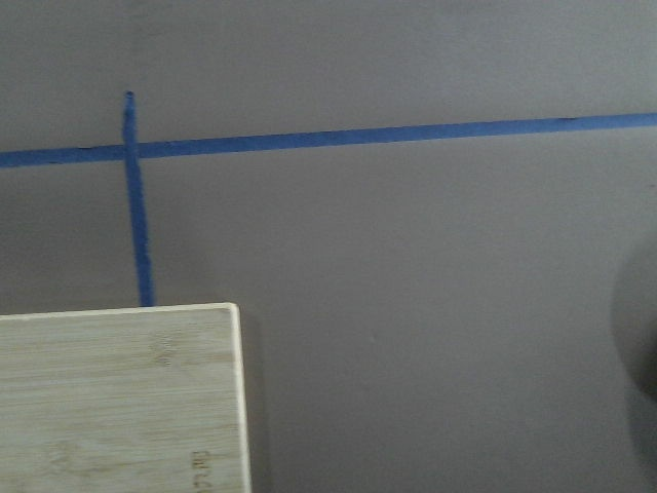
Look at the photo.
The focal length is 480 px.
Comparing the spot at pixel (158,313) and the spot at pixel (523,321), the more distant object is the spot at pixel (523,321).
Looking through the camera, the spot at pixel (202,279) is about 30 cm away.
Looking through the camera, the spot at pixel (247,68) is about 32 cm away.
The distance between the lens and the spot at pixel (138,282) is 30 cm.
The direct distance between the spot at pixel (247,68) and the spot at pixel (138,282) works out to 16 cm.
